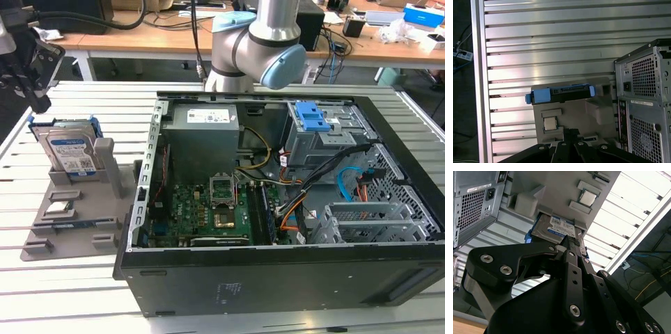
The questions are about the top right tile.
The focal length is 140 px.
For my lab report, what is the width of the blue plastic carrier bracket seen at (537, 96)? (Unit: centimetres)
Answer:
~2.6 centimetres
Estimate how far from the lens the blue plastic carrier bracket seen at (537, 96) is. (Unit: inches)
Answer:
~8.5 inches
